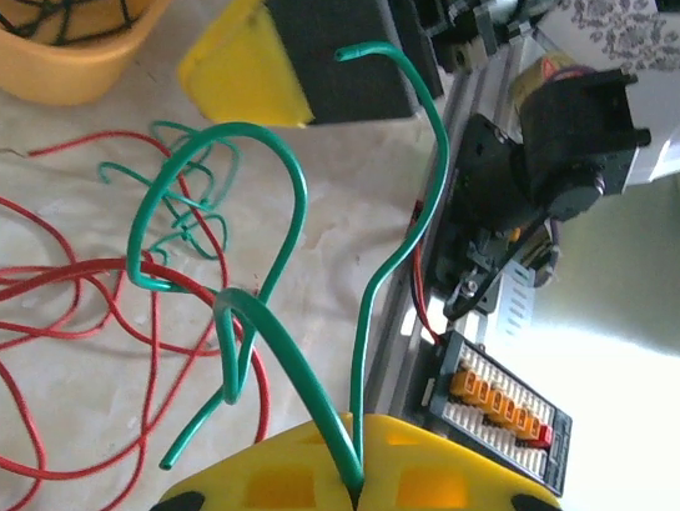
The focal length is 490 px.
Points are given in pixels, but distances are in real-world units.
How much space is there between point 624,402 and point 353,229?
1.089ft

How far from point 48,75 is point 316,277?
19.2 cm

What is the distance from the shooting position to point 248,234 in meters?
0.327

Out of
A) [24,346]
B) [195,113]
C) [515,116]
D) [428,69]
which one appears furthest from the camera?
[515,116]

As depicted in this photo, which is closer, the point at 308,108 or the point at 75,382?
the point at 308,108

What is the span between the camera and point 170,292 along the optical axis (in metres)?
0.290

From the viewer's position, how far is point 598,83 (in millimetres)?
324

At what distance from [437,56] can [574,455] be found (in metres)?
0.380

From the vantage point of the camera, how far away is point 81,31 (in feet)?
1.015

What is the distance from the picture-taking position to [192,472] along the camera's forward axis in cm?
26.5

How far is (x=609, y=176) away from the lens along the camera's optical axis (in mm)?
329

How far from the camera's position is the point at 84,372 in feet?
0.837

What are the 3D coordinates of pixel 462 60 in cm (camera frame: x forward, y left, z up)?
(17.7, -4.4, 7.0)

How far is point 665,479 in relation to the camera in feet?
1.533

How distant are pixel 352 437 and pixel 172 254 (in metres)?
0.244

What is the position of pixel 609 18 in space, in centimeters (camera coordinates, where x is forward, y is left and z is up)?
(57.1, -31.9, 28.1)

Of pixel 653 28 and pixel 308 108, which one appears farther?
pixel 653 28
